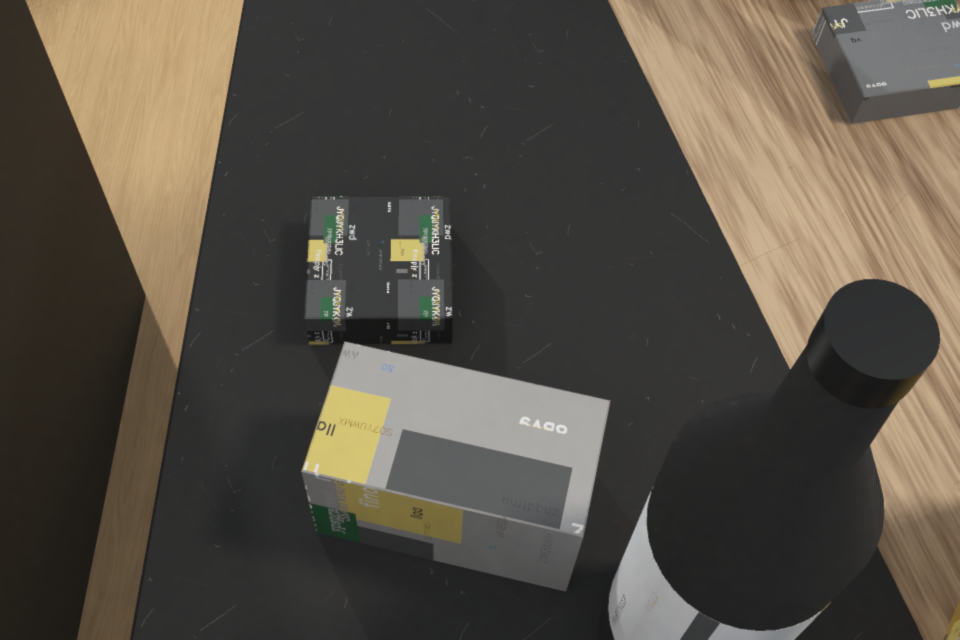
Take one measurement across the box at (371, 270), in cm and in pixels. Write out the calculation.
Real size ≈ 7.6 cm
Endpoints: (307, 270), (451, 270)
Size in pixels = 451 - 307 = 144 px
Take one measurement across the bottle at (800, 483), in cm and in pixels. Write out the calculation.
Real size ≈ 7.2 cm
Endpoints: (679, 432), (883, 518)
Size in pixels = √((883 - 679)² + (518 - 432)²) = 221 px
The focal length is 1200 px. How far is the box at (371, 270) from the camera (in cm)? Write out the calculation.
Depth = focal length · real size / size in pixels = 1200 · 7.6 / 144 = 63.3 cm
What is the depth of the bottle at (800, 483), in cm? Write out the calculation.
Depth = focal length · real size / size in pixels = 1200 · 7.2 / 221 = 39.1 cm
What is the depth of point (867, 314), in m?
0.31
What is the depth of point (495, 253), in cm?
67.6
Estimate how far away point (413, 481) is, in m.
0.52
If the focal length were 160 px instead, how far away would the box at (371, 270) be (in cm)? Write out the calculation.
Depth = focal length · real size / size in pixels = 160 · 7.6 / 144 = 8.4 cm
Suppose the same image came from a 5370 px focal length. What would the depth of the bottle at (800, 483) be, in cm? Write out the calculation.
Depth = focal length · real size / size in pixels = 5370 · 7.2 / 221 = 175.0 cm
